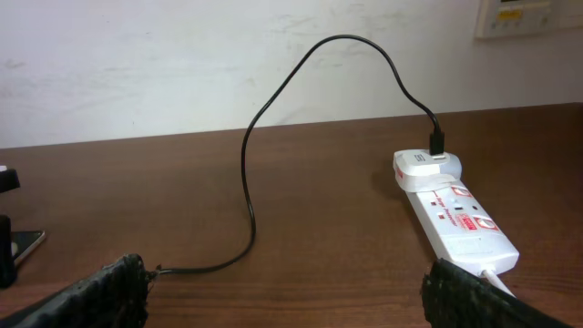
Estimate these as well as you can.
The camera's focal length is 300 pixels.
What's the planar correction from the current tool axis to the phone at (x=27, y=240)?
0.335 meters to the left and 0.173 meters down.

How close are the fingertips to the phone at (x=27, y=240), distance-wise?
0.439 meters.

